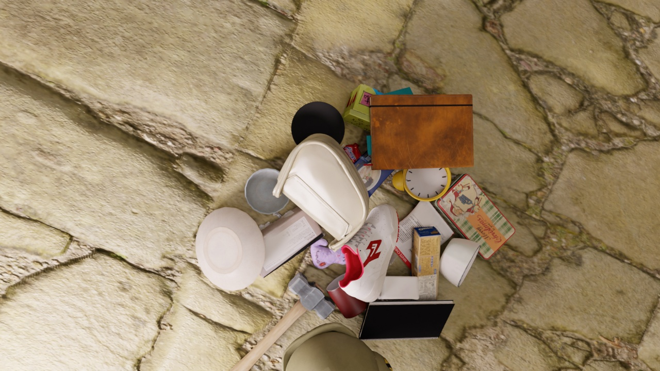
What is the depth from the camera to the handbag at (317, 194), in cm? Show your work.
Edge pixels: (289, 153), (364, 222)
Actual size across the view ≈ 22.8 cm
Apparent size = √((364 − 289)² + (222 − 153)²) = 102 px
Focal length ≈ 470 px
Depth = focal length × actual size ÷ apparent size = 470 × 22.8 ÷ 102 = 105.1 cm
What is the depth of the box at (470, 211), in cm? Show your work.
Edge pixels: (449, 187), (501, 245)
Actual size across the view ≈ 19.6 cm
Apparent size = √((501 − 449)² + (245 − 187)²) = 78 px
Depth = focal length × actual size ÷ apparent size = 470 × 19.6 ÷ 78 = 118.1 cm
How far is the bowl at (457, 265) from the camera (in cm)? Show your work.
Edge pixels: (473, 241), (451, 283)
Actual size across the view ≈ 11.5 cm
Apparent size = √((473 − 451)² + (283 − 241)²) = 47 px
Depth = focal length × actual size ÷ apparent size = 470 × 11.5 ÷ 47 = 115.0 cm
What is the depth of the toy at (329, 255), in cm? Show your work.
Edge pixels: (310, 254), (344, 255)
Actual size across the view ≈ 8.0 cm
Apparent size = √((344 − 310)² + (255 − 254)²) = 34 px
Depth = focal length × actual size ÷ apparent size = 470 × 8.0 ÷ 34 = 110.6 cm
